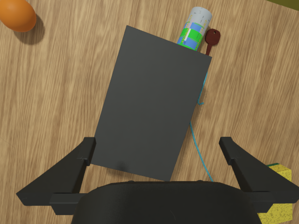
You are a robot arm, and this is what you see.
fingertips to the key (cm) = 23.2
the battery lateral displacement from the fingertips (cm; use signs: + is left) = -6.2
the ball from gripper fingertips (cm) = 23.7
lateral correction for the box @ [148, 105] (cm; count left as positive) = +0.6
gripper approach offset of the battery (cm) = 18.3
